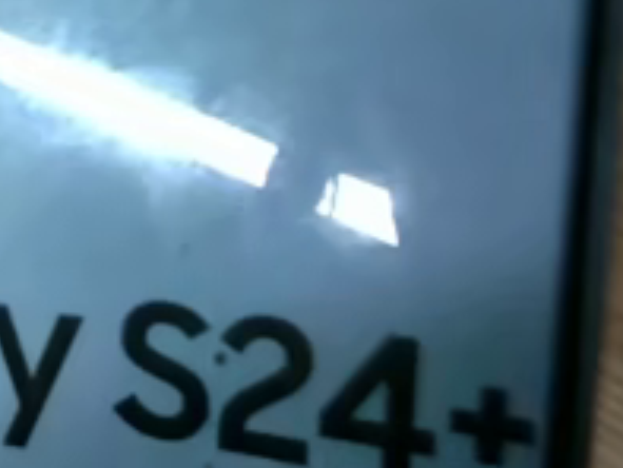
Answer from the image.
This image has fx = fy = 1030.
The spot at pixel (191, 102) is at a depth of 0.06 m.
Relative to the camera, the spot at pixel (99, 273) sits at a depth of 0.06 m.
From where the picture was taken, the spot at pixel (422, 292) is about 0.06 m away.
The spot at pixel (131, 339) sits 0.06 m from the camera.
